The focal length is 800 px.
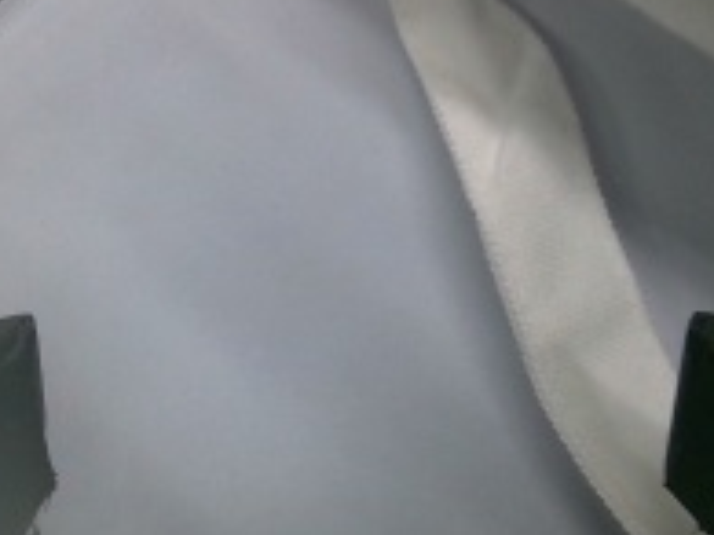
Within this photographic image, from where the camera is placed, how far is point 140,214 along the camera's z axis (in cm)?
14.8

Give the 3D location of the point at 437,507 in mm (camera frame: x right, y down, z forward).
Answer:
(14, 42, 139)

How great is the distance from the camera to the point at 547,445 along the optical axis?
0.463ft

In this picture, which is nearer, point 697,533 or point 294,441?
point 697,533

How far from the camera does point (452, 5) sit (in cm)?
14.8

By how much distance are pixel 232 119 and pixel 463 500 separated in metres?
0.082

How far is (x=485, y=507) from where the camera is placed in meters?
0.139

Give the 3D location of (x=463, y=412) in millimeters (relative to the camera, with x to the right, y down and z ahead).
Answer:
(18, 26, 142)

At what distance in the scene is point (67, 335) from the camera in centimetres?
14.4

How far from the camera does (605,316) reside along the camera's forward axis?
0.133 m

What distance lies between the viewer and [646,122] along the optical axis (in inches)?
5.92

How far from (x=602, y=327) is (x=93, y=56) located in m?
0.106

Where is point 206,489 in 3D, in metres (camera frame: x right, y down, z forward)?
(-0.027, 0.040, 0.139)

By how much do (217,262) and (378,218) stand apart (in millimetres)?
31

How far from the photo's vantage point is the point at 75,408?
5.58 inches

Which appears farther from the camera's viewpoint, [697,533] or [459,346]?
[459,346]

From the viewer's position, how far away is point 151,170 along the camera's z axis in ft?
0.491

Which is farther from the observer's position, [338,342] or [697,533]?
[338,342]

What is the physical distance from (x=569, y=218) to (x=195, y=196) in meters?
0.067

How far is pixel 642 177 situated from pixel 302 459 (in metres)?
0.080

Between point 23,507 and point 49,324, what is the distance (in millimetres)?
65
